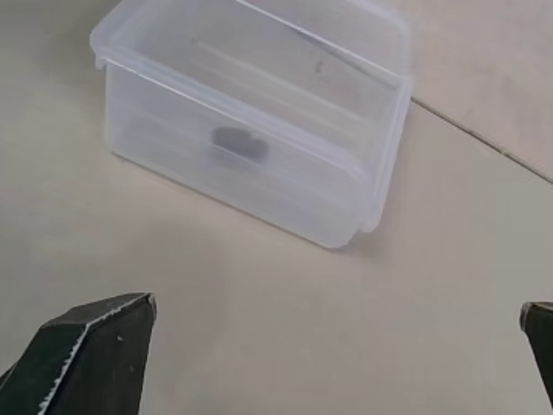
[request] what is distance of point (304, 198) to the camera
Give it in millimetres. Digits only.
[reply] 223
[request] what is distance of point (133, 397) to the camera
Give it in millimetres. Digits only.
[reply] 90
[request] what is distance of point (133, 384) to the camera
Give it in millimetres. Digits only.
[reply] 91
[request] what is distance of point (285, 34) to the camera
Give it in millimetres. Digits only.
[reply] 289
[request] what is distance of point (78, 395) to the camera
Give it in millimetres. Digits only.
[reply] 68
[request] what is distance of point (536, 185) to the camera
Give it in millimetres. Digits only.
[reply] 316
